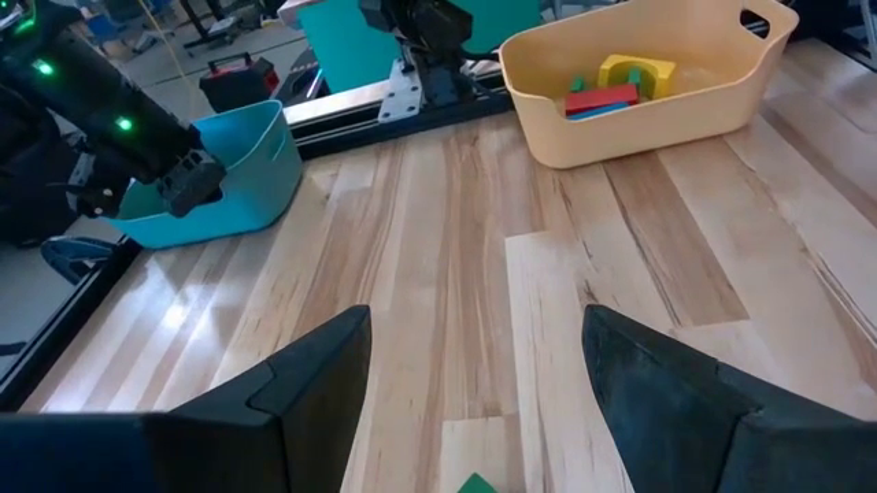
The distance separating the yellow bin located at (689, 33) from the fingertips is 43.2 cm.
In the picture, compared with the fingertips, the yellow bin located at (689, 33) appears higher.
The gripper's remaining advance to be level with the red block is 32.2 cm.
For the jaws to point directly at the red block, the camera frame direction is up.
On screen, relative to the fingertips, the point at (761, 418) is lower.
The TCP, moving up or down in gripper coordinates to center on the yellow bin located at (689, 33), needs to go 10.6 cm up.
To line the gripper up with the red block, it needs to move 12.1 cm right.
